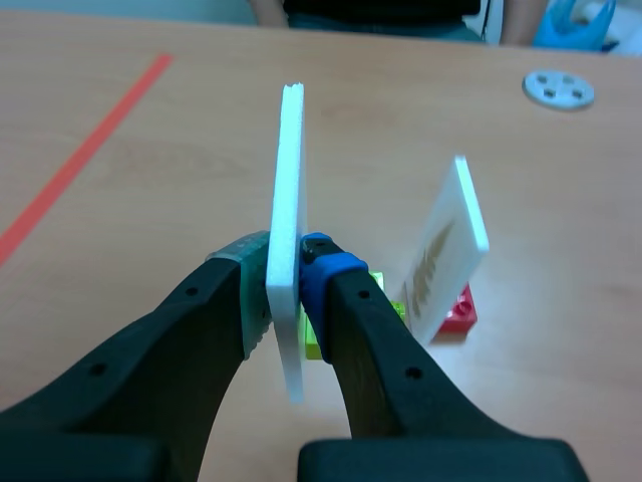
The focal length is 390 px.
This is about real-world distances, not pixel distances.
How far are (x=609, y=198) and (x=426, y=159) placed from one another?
16.5cm

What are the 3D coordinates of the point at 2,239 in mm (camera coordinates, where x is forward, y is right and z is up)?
(313, -263, 0)

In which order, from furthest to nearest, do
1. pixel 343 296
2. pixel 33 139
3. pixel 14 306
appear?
1. pixel 33 139
2. pixel 14 306
3. pixel 343 296

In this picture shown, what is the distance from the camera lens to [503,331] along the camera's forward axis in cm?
26.9

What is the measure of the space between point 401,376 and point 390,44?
0.54 meters

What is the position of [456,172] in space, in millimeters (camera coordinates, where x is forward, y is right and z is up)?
(201, 66, 34)

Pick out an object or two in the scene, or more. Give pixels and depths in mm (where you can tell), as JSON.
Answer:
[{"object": "red block", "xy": [460, 311]}, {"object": "yellow-green block", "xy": [312, 339]}, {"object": "white card", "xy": [292, 160], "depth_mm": 106}]

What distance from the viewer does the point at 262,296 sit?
114 mm

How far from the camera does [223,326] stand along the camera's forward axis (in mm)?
91

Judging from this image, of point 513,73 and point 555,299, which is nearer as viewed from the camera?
point 555,299

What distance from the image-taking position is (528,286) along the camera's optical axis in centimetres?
29.1

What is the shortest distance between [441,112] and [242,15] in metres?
0.77

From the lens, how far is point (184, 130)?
0.40 m

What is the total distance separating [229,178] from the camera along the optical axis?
358mm

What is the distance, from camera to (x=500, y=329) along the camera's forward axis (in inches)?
10.62

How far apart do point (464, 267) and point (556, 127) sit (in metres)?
0.31

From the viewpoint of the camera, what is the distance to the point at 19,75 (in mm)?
465

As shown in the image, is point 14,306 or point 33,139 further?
point 33,139
